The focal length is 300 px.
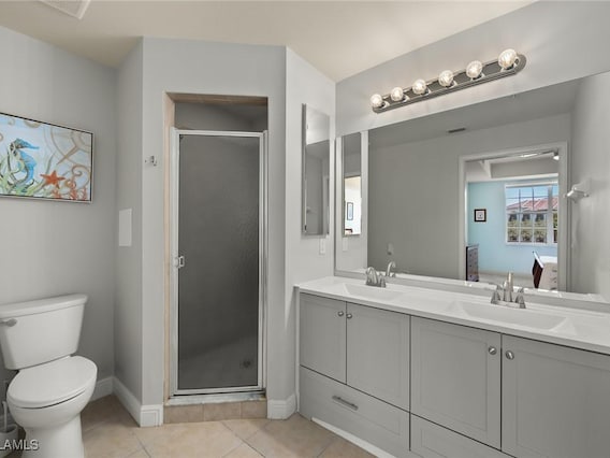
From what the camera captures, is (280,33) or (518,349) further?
(280,33)

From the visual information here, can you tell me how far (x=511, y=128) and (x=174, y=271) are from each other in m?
2.24

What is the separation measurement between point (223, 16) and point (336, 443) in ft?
8.42

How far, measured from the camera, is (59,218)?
2.08 meters

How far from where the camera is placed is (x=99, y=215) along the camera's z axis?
225 cm

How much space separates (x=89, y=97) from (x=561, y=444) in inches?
130

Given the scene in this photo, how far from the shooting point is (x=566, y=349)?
3.70 ft

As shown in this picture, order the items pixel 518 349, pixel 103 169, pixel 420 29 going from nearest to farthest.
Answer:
pixel 518 349 → pixel 420 29 → pixel 103 169

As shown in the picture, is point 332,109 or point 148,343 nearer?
point 148,343

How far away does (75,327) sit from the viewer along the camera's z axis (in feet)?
6.39

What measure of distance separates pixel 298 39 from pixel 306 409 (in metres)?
2.43

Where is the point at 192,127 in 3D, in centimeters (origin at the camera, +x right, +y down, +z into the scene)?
(-95, -86, 254)

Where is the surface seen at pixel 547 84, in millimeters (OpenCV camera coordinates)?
(1267, -755, 1550)

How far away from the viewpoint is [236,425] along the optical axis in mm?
1919

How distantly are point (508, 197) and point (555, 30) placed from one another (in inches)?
34.1

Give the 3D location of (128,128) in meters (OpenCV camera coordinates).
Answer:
(-1.25, -0.71, 2.13)

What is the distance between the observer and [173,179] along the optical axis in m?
2.03

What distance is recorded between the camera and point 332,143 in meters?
2.42

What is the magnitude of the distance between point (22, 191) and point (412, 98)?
8.48 ft

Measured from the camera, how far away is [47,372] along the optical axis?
1675 mm

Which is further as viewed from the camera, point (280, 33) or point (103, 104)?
point (103, 104)

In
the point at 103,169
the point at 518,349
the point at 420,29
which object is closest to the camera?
the point at 518,349

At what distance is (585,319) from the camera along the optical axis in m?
1.35
